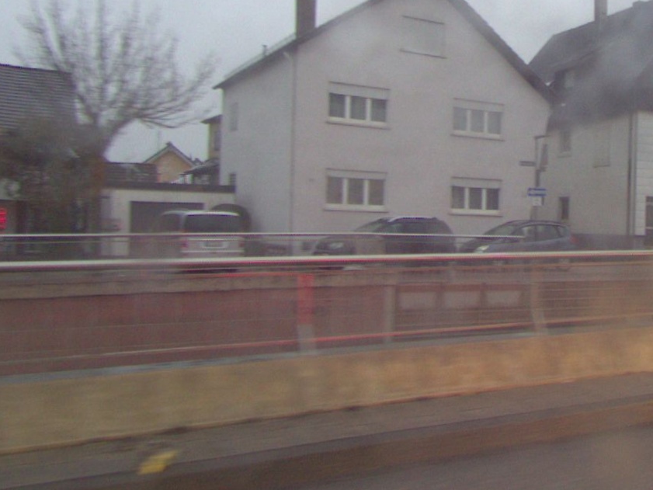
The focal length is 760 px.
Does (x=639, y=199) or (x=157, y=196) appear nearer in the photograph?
(x=157, y=196)

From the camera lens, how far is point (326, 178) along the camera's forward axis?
86.3ft

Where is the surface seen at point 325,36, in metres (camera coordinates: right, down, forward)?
(0.02, -6.60, 25.55)

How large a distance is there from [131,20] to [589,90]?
23999mm

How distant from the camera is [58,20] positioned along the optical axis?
54.6 ft

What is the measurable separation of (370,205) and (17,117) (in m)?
14.8

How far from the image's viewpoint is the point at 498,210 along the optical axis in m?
28.3

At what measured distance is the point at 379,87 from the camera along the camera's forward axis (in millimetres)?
26371

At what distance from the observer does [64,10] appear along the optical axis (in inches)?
648

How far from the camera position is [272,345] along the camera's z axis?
552 inches

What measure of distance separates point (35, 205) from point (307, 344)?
2363cm

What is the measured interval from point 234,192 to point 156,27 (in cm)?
1737

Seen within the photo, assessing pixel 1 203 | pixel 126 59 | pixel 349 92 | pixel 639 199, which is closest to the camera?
pixel 126 59

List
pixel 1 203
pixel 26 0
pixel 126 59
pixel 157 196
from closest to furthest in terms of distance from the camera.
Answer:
pixel 126 59 < pixel 26 0 < pixel 157 196 < pixel 1 203

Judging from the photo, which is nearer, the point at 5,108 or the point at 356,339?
the point at 356,339

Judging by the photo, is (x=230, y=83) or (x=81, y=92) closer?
(x=81, y=92)

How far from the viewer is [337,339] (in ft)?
47.6

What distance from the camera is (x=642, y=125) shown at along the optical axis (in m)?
31.6

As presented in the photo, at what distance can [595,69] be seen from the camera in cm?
3478

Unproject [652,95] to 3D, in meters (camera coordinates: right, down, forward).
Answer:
(14.21, -6.28, 31.33)

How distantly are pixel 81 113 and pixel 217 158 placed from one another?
64.2ft

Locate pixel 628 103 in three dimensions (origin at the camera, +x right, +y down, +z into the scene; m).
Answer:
(13.16, -5.99, 31.64)

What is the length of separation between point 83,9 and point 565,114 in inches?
1013
